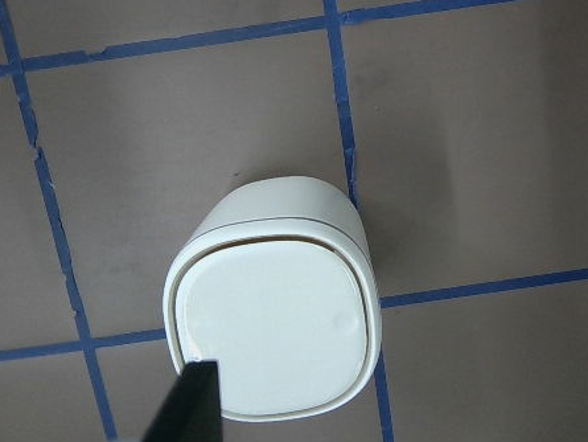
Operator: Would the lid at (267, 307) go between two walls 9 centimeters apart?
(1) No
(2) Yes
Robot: (1) No
